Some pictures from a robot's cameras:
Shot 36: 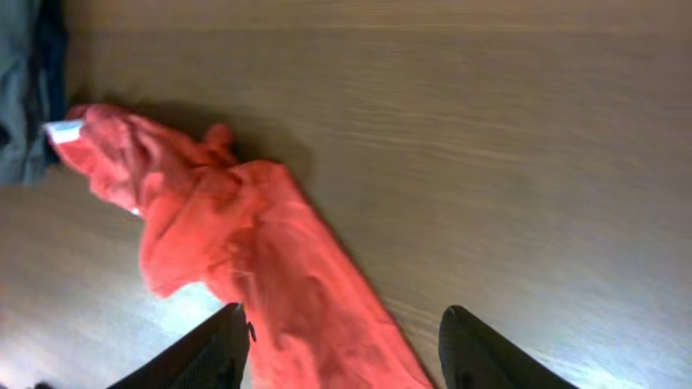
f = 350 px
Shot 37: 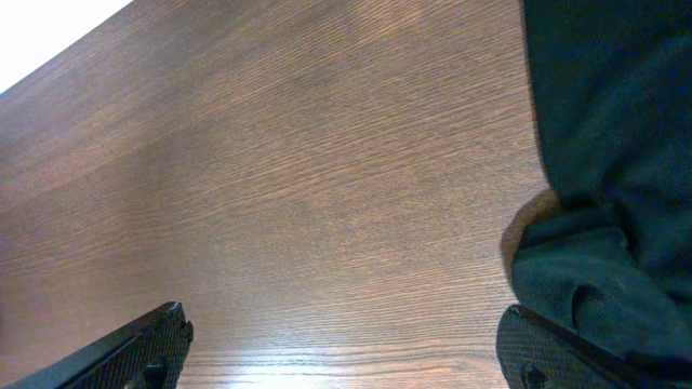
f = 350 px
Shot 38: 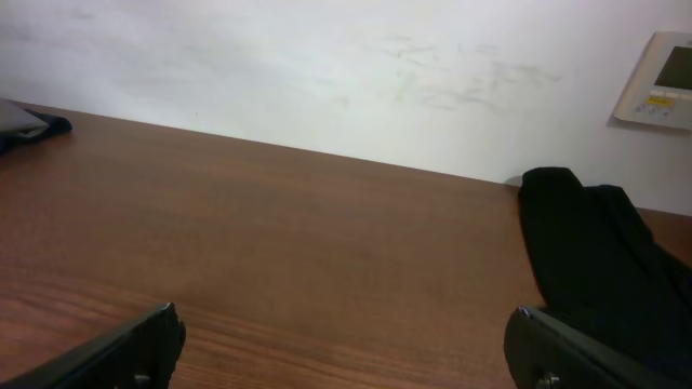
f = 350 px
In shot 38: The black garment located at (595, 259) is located 445 mm from the end effector's fingertips.
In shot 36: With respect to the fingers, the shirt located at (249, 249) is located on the left.
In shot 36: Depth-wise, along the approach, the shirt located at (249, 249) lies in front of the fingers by 226 mm.
